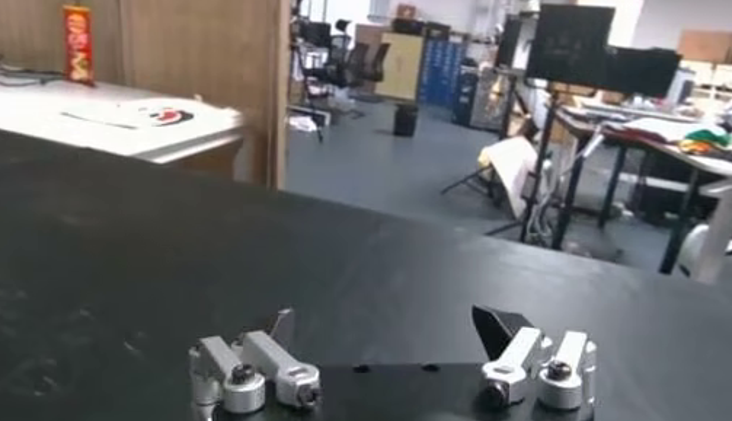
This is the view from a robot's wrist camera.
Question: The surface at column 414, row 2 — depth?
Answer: 687.7 centimeters

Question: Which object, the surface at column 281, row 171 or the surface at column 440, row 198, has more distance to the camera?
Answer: the surface at column 440, row 198

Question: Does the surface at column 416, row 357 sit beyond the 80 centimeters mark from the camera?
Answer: no

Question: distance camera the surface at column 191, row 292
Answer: 42.6 centimeters

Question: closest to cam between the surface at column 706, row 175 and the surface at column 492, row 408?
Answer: the surface at column 492, row 408

